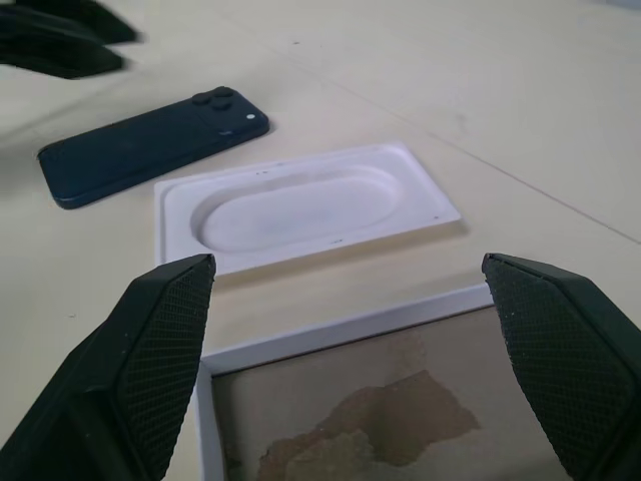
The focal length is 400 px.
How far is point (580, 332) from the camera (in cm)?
6.6
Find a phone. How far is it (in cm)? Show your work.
Pixel: (90, 165)
Opposite edges: (47, 182), (252, 105)
Size in pixels = sqrt((252 - 47)^2 + (182 - 105)^2) = 219 px
True size: about 15.1 cm
Depth = focal length * true size / size in pixels = 400 * 15.1 / 219 = 27.6 cm
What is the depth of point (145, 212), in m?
0.240
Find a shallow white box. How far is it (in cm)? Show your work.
Pixel: (254, 215)
Opposite edges: (156, 234), (435, 185)
Size in pixels = sqrt((435 - 156)^2 + (234 - 185)^2) = 283 px
True size: about 16.6 cm
Depth = focal length * true size / size in pixels = 400 * 16.6 / 283 = 23.5 cm
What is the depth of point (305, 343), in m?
0.166
